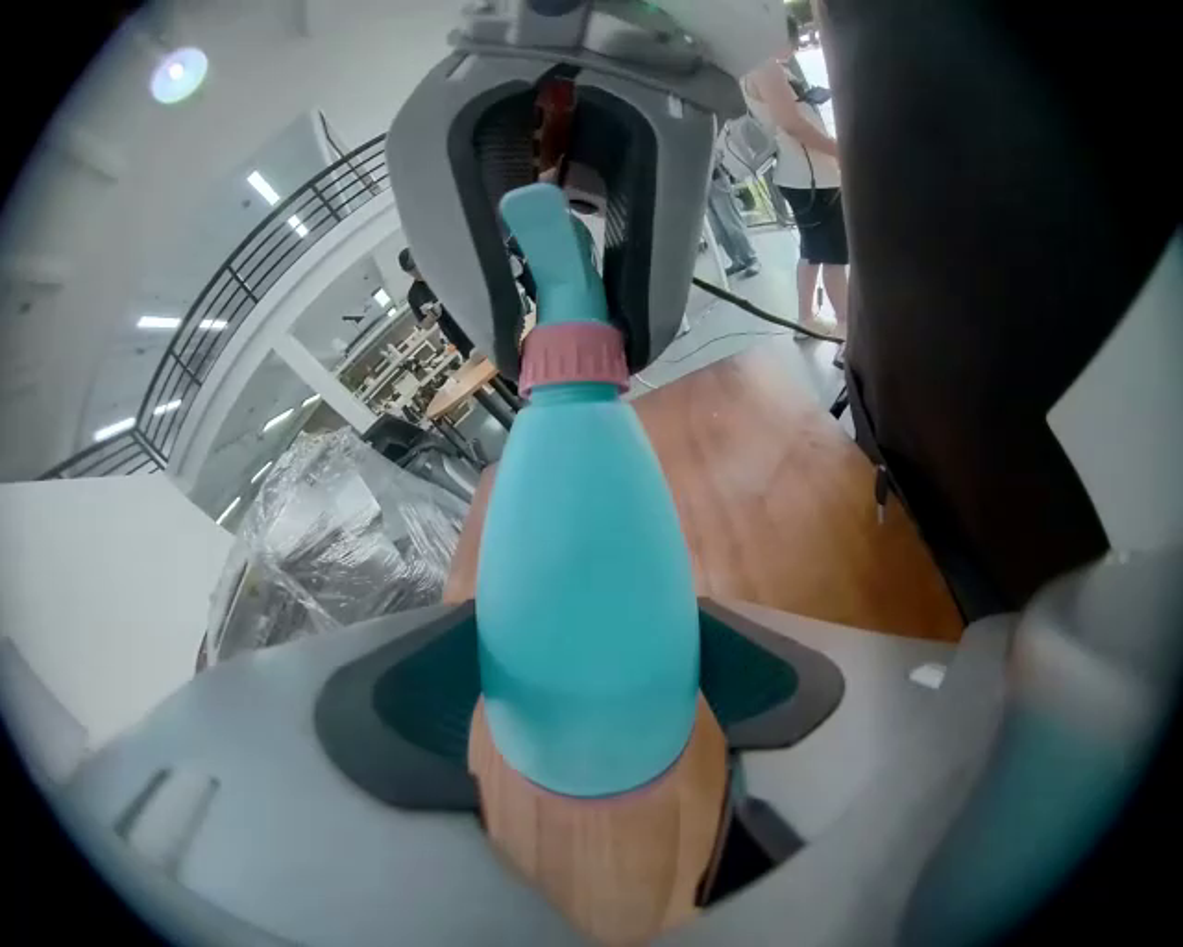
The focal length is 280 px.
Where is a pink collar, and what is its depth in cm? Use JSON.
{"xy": [573, 357], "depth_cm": 6.5}
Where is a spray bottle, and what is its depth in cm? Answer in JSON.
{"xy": [588, 592], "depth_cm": 5.7}
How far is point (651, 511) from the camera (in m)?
0.066
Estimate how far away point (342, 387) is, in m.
2.613
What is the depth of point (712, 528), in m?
0.258
